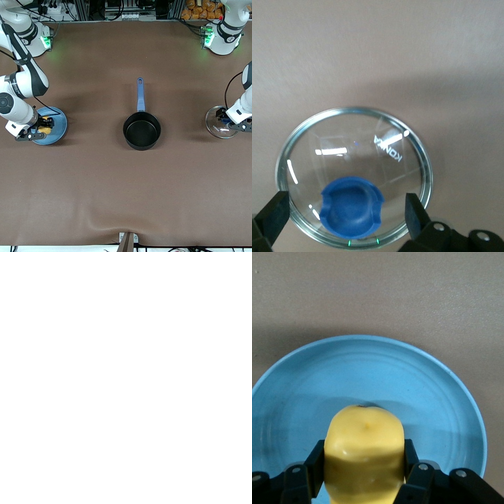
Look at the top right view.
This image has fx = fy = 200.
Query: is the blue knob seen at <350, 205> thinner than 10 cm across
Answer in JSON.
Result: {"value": true}
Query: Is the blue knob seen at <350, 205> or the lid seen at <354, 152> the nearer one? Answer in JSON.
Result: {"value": "blue knob"}
